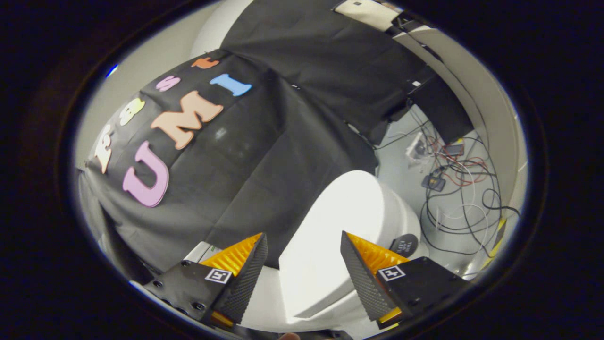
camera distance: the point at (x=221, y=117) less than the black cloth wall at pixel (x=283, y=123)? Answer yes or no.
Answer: yes
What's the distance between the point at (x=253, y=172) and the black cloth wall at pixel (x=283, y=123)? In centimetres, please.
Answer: 36.2cm
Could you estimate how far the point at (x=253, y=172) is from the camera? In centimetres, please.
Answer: 68.3cm
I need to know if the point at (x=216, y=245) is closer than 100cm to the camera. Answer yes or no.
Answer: yes
